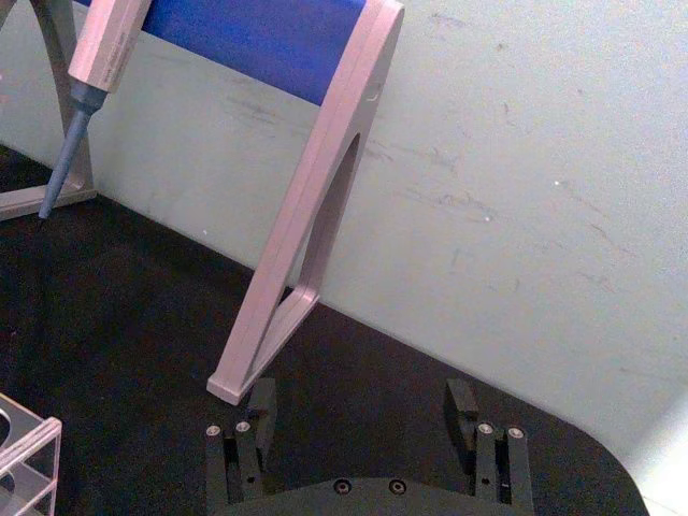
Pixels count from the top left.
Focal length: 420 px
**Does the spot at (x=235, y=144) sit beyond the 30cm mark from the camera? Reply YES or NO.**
YES.

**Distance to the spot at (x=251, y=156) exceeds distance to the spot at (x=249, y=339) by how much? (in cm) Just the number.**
13.9

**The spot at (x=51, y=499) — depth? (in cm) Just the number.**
18.4

